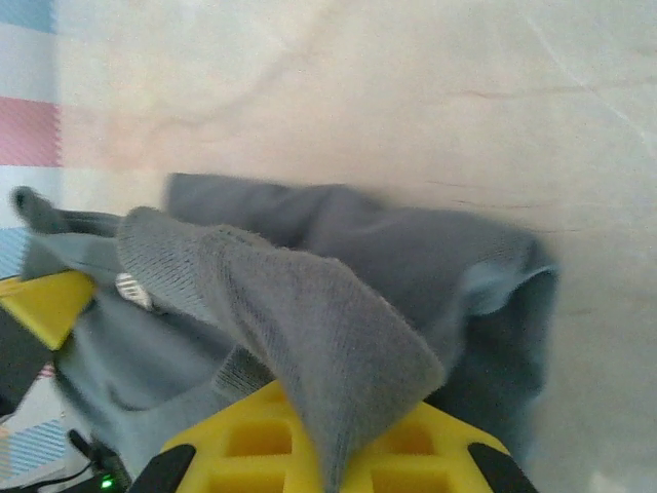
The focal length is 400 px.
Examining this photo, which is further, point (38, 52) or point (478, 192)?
point (38, 52)

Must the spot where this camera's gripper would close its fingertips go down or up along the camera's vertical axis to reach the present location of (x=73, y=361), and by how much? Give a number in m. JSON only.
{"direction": "down", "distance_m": 0.024}

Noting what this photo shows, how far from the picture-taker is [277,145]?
18.9cm

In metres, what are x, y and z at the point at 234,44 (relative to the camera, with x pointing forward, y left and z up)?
(0.207, 0.046, 0.105)

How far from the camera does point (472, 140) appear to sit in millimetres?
121

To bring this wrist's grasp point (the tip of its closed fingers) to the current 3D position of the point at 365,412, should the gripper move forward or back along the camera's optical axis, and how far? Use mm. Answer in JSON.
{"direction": "back", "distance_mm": 29}

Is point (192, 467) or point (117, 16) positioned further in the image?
point (117, 16)

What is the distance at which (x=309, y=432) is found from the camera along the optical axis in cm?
6.5

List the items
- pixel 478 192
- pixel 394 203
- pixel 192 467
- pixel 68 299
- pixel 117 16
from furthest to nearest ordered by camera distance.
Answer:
1. pixel 117 16
2. pixel 68 299
3. pixel 394 203
4. pixel 478 192
5. pixel 192 467

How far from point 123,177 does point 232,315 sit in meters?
0.313

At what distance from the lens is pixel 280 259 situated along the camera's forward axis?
84 mm

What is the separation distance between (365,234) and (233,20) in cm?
14.5

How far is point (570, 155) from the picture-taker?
0.102m

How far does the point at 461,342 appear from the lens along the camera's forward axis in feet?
0.377

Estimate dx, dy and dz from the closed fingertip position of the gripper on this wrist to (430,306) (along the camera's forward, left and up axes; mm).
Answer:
(23, -29, 18)

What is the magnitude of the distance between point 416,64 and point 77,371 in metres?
0.214

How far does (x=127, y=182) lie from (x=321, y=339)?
32.7cm

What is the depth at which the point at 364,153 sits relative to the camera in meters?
0.151

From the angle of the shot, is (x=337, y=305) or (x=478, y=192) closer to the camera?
(x=337, y=305)

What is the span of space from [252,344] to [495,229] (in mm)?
74

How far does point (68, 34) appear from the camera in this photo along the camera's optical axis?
0.432 m

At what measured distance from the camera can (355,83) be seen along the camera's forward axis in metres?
0.152

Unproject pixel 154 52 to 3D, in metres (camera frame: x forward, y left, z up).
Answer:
(0.279, 0.118, 0.136)

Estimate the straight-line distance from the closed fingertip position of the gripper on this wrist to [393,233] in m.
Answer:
0.058

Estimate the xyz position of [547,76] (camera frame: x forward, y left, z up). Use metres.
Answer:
(0.104, -0.059, 0.045)

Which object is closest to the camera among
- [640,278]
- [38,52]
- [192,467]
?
[192,467]

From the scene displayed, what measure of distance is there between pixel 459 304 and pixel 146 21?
0.296 meters
